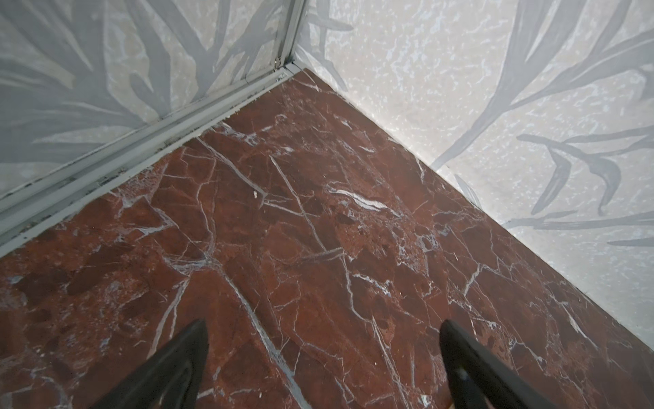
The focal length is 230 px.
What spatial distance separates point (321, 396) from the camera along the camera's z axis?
20.7 centimetres

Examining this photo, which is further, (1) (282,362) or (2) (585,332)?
(2) (585,332)

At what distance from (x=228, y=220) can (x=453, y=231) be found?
1.203 ft

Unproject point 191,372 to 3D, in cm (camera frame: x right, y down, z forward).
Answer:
(-4.9, 5.8, 8.4)

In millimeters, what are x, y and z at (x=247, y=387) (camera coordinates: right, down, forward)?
(-65, 141, 189)

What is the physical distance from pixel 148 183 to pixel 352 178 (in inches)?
10.07

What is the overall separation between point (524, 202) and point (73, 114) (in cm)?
71.0

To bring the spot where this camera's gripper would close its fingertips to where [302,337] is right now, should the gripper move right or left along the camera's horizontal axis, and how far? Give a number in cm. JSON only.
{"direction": "left", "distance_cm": 2.2}

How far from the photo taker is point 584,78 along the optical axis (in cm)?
33.6

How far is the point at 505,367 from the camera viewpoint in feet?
0.223

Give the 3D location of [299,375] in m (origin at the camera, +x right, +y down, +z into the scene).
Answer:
(-0.023, 0.145, 0.208)

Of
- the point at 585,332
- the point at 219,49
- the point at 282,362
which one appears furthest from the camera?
the point at 585,332

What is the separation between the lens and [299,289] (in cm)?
24.4

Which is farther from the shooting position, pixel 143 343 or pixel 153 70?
pixel 153 70

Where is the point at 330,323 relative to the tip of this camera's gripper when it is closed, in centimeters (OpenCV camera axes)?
(0.6, 6.7, 14.7)

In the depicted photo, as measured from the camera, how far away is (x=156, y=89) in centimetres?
29.6

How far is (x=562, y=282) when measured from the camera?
1.554 feet

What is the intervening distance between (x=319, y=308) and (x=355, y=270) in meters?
0.065

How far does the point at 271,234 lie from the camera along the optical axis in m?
0.261

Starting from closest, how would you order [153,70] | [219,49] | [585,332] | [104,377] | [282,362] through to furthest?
1. [104,377]
2. [282,362]
3. [153,70]
4. [219,49]
5. [585,332]

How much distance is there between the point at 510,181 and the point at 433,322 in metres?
0.339

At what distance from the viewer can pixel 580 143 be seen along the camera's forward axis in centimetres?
38.0

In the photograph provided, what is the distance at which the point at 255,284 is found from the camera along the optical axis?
0.229 meters

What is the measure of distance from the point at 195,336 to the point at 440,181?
1.575ft

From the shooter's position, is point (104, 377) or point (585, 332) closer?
point (104, 377)

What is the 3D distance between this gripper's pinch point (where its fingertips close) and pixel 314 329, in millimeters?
154

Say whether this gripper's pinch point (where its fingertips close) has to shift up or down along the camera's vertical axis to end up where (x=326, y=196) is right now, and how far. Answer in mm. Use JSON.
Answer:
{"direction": "up", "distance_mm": 60}
